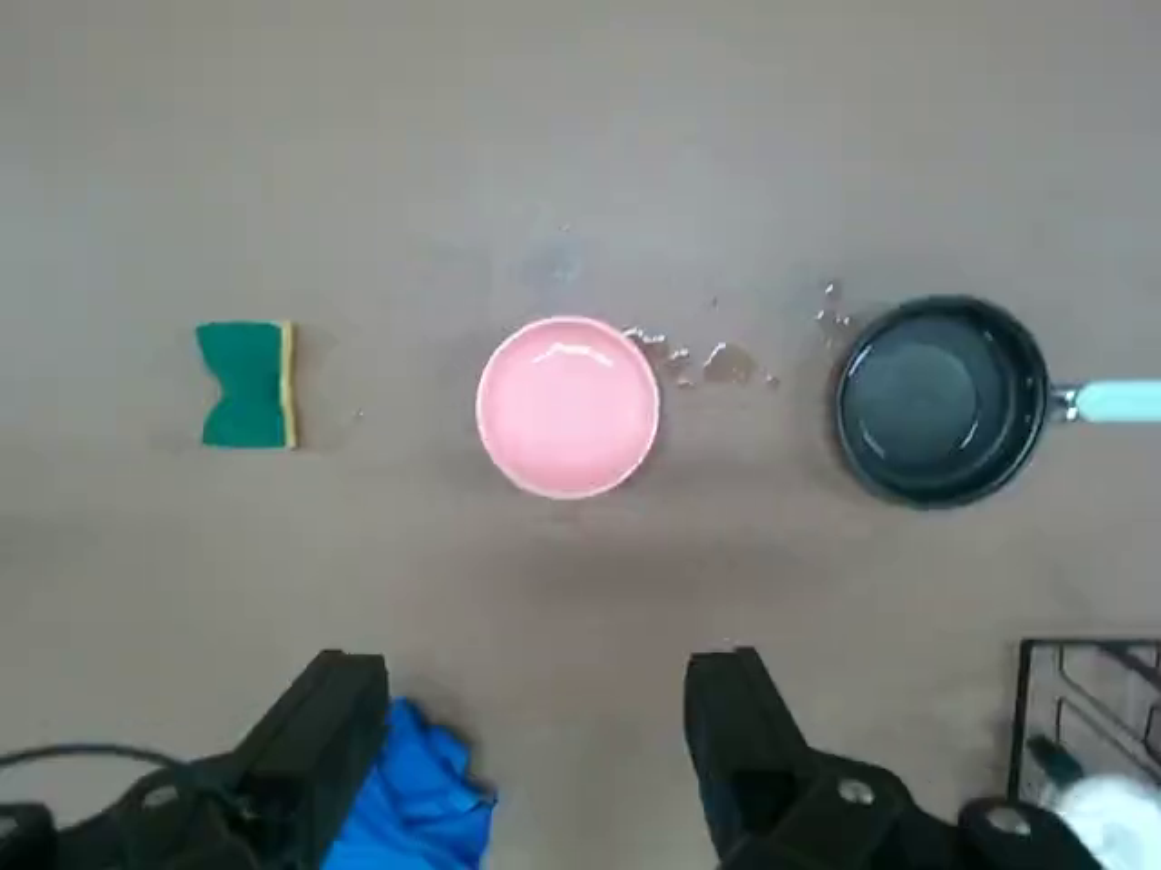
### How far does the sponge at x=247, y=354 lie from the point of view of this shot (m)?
0.565 m

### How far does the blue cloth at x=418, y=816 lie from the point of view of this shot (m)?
0.593 m

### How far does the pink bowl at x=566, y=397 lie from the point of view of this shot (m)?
0.554 m

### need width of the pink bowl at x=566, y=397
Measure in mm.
138 mm

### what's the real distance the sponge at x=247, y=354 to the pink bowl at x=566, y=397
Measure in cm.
26.2 cm

